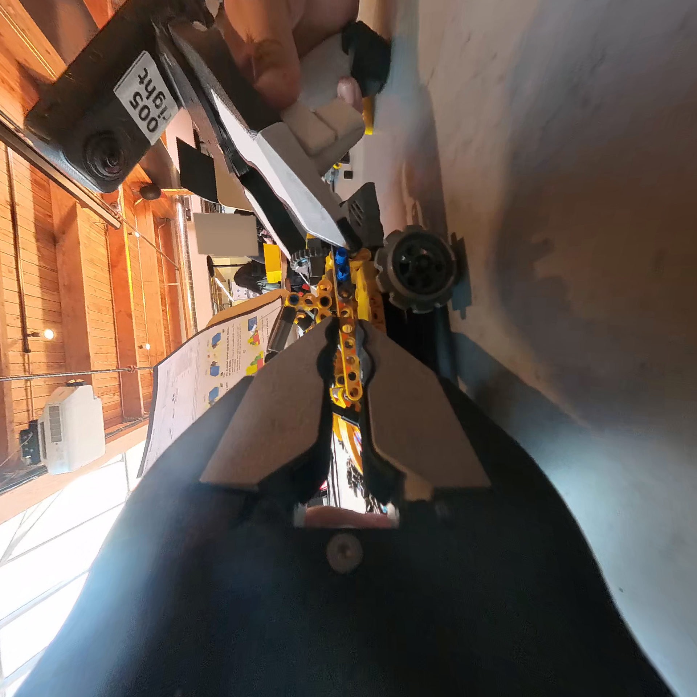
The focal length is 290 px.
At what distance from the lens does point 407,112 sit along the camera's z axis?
0.17 metres

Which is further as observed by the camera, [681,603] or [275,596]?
[681,603]

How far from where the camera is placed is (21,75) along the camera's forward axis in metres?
3.47

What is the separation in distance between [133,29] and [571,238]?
0.769 ft

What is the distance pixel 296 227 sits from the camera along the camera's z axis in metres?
0.21

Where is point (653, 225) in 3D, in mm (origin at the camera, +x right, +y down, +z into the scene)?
(69, -28, 66)

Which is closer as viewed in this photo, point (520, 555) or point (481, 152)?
point (520, 555)

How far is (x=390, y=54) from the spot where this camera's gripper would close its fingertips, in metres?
0.18

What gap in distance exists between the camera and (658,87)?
6.3cm

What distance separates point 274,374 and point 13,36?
229.97 inches

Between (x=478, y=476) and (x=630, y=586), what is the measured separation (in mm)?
57

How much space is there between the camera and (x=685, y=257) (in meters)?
0.06

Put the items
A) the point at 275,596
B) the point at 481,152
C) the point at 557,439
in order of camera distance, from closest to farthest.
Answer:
the point at 275,596 < the point at 557,439 < the point at 481,152

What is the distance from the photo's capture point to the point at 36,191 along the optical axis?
356.5cm

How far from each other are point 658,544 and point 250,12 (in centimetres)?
25.3

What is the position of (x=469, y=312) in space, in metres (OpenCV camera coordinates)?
(0.055, -0.016, 0.133)

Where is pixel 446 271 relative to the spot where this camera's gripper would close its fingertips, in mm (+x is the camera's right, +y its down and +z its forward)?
(45, -20, -20)

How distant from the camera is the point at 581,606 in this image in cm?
4.7

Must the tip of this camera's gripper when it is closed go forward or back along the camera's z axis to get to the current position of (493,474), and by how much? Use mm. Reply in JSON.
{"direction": "back", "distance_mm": 86}

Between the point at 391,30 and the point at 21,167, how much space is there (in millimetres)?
5290

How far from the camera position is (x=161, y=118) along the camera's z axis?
0.609 ft

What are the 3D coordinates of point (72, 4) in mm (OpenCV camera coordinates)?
(-3138, -3914, 3324)

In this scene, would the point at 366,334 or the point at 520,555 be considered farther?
the point at 366,334

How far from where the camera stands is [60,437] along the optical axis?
8.206 ft

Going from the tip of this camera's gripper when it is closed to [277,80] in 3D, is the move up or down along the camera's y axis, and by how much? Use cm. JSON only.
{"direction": "up", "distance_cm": 11.3}

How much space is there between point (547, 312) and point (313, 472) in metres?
0.09

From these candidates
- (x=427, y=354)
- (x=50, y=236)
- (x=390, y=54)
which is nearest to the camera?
(x=427, y=354)
